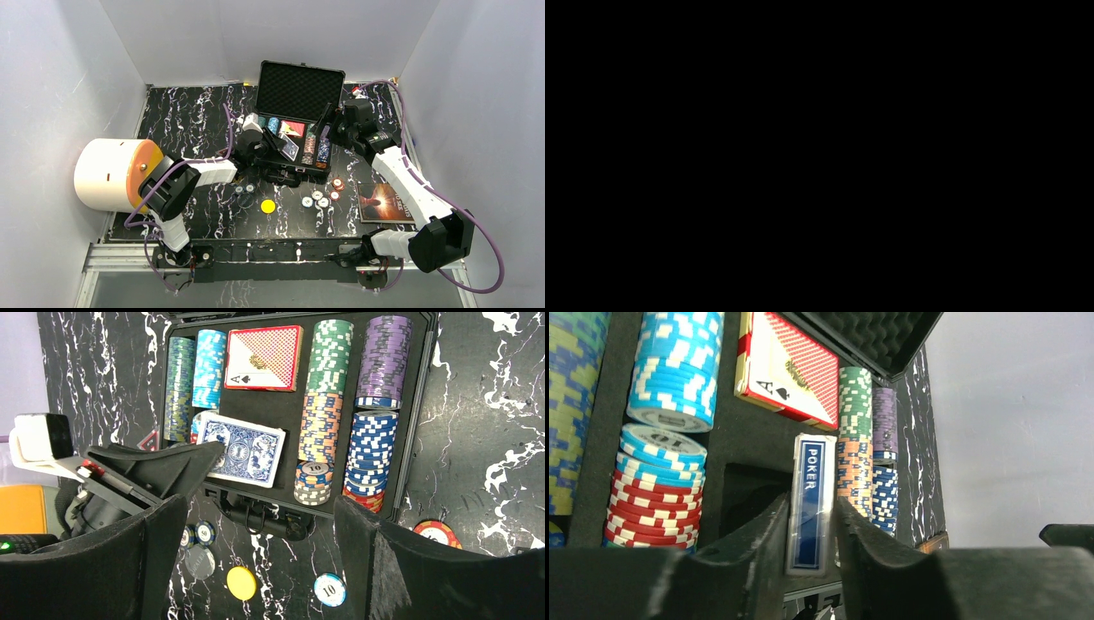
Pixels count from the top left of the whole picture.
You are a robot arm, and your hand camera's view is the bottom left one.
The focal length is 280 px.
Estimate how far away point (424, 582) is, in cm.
6.1
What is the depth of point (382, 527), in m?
0.096
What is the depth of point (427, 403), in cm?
28.3
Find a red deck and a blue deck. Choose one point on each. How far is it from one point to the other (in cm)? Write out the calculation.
Red deck: pixel (262, 356), depth ~ 30.3 cm
Blue deck: pixel (241, 451), depth ~ 32.0 cm
Gap in the image plane ~ 10.6 cm
Depth gap = 32.0 - 30.3 = 1.7 cm
Straight-line distance = sqrt(gap in the image plane**2 + depth gap**2) = sqrt(10.6**2 + 1.7**2) = 10.7 cm
